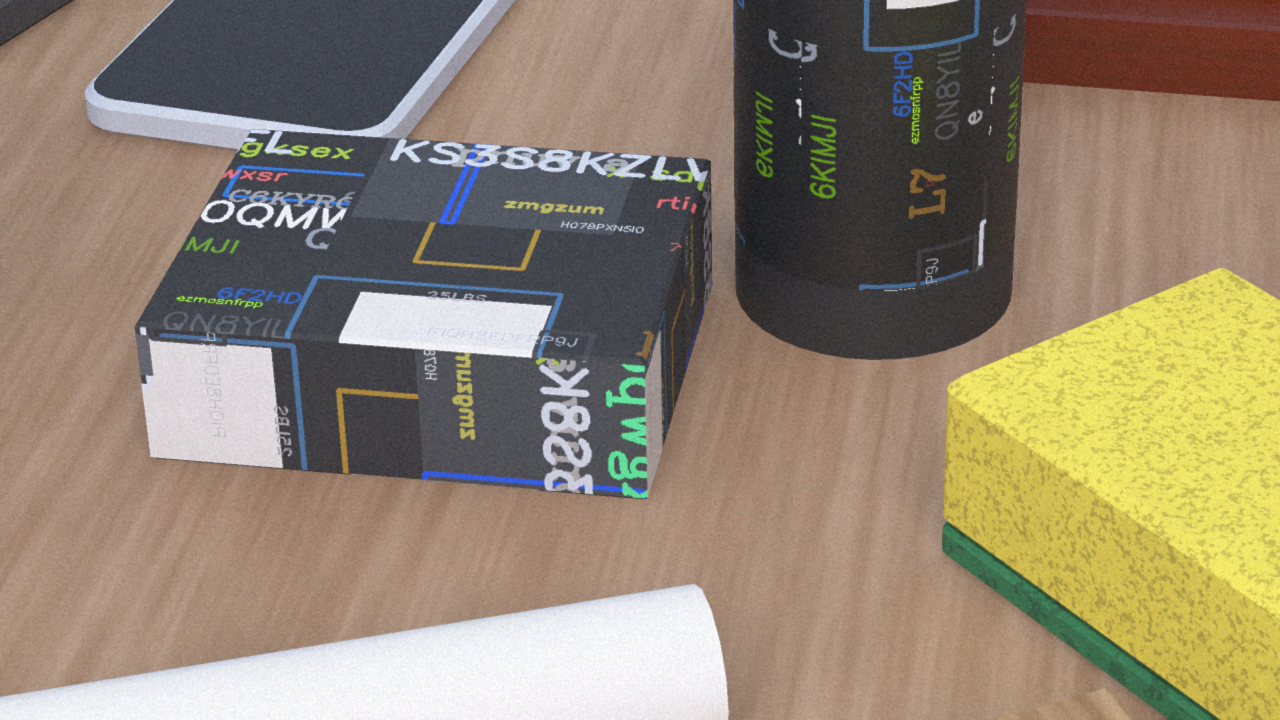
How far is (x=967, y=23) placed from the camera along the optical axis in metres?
0.555

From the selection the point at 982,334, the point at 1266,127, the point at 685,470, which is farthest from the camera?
the point at 1266,127

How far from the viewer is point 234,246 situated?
571 millimetres

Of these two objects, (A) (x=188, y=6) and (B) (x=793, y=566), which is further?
(A) (x=188, y=6)

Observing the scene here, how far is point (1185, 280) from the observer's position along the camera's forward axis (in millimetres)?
610

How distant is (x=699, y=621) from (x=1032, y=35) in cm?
23.3

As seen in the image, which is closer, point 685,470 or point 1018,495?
point 1018,495

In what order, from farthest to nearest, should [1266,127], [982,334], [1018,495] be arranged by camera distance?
1. [1266,127]
2. [982,334]
3. [1018,495]

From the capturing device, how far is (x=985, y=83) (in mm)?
565

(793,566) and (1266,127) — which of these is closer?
(793,566)

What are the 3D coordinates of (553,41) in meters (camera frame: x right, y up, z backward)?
(-0.019, 0.070, -0.701)

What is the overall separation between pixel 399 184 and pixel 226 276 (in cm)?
4.3

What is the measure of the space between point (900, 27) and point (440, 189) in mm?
93

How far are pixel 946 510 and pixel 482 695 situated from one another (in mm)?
97

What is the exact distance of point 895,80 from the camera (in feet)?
1.827

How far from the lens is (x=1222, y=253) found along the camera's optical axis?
618mm

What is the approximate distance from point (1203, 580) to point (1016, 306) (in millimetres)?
134

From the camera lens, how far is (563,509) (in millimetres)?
550

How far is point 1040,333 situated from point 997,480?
8.6cm

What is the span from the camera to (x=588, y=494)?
0.553 metres

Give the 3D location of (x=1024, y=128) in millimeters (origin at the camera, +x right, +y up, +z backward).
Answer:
(80, 48, -663)

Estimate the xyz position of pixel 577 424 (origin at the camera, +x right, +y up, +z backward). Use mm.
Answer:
(-11, -11, -545)

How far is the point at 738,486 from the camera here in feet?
1.819
